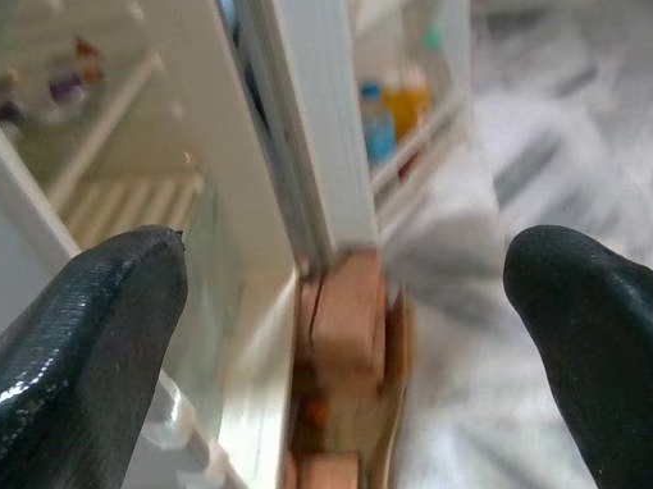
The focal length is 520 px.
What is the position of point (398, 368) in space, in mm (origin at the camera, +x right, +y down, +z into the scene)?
(127, 218, 938)

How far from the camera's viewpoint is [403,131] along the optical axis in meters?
0.90

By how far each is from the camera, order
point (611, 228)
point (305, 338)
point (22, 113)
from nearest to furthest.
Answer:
point (22, 113), point (305, 338), point (611, 228)

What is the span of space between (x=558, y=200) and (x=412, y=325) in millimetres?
505

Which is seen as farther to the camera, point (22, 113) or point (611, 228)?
point (611, 228)

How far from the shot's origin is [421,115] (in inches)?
35.47

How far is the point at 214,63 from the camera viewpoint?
62.1 centimetres

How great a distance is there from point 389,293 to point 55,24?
782mm

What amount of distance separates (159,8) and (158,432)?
452 mm

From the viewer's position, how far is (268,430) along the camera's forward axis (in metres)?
0.69

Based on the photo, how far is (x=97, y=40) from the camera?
0.60 m

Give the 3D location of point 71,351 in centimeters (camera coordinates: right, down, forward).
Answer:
(-3.0, 1.3, 6.1)

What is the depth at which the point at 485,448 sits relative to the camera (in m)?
0.86

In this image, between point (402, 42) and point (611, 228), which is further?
point (611, 228)

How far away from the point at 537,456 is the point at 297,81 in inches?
26.68

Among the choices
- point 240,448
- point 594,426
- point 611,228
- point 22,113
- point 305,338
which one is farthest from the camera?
point 611,228

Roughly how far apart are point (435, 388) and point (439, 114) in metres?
0.49

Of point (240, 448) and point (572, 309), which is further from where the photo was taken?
point (240, 448)

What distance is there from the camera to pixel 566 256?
0.288ft

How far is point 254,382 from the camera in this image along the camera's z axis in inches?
29.14

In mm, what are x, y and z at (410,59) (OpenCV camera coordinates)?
(148, -330, 922)

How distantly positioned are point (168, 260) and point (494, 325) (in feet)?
3.30

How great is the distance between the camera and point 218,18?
22.93 inches
